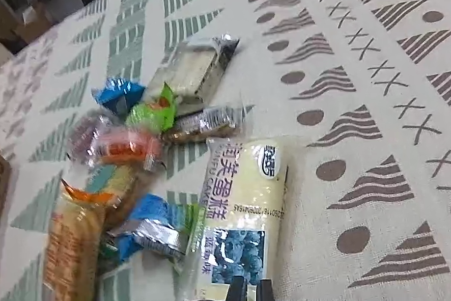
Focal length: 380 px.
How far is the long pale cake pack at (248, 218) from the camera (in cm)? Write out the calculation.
Real size ~ 4.1 cm
Opposite edges: (200, 211), (280, 223)
Apparent size = sqrt((280 - 200)**2 + (223 - 211)**2) = 81 px
Distance = focal length * real size / apparent size = 380 * 4.1 / 81 = 19.2 cm
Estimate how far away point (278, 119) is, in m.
0.250
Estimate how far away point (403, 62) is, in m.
0.235
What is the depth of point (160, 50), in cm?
36.5
